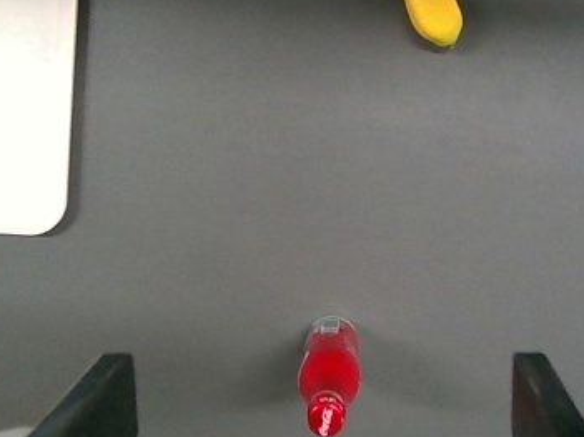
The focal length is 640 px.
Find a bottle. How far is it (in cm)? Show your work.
Pixel: (328, 378)
Edge pixels: (298, 377), (360, 377)
Size in the image = 360 − 298 = 62 px
Physical size ≈ 5.1 cm
Distance = focal length × physical size / size in the image = 640 × 5.1 / 62 = 52.6 cm
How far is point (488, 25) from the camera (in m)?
0.65
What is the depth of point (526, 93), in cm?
65.4
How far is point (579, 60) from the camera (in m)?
0.66
